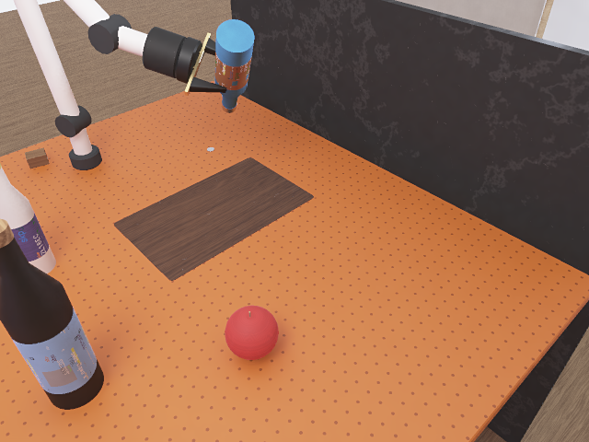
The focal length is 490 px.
[request] Depth comparison between the block located at x=37, y=157 and the bottle located at x=233, y=60: which is farther?
[reply] The block
[request] camera to the spot at pixel x=555, y=262 longer than camera to the spot at pixel x=503, y=26?
[reply] Nope
[request] How much farther from the viewer is the spot at pixel x=109, y=136 than the spot at pixel x=49, y=214 in mm?
[reply] Around 242 millimetres
[request] Check if the spot at pixel x=248, y=115 is closer to camera than the spot at pixel x=248, y=36.
[reply] Nope
[request] The block located at x=37, y=157 from the bottle located at x=233, y=60, distance in mm?
[reply] Around 625 millimetres
[request] How much distance lies between the spot at pixel x=248, y=36 and the spot at pixel x=555, y=262, point to point in mm?
[reply] Around 671 millimetres
